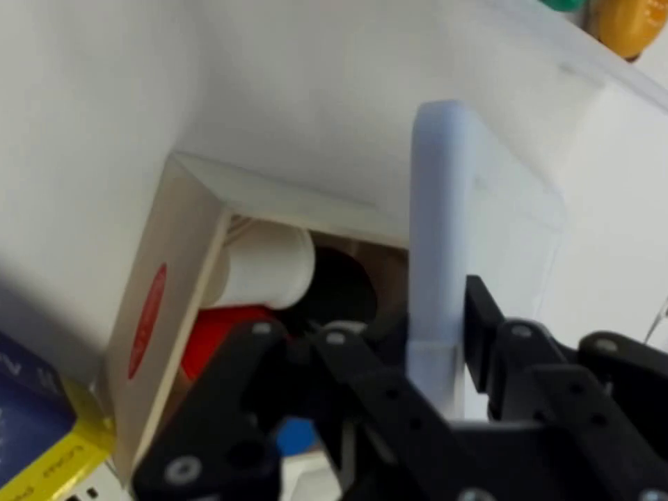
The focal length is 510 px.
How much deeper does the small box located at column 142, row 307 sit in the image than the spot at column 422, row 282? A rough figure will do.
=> about 9 cm
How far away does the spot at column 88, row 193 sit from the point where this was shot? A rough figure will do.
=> about 22 cm
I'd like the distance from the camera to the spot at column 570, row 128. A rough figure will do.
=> about 39 cm
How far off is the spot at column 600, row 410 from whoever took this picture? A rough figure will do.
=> about 9 cm
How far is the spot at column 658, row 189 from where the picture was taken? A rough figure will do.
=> about 53 cm
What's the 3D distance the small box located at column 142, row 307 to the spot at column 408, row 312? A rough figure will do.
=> about 13 cm
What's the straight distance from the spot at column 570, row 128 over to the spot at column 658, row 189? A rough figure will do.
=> about 22 cm
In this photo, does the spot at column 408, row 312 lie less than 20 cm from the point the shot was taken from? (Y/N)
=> Y
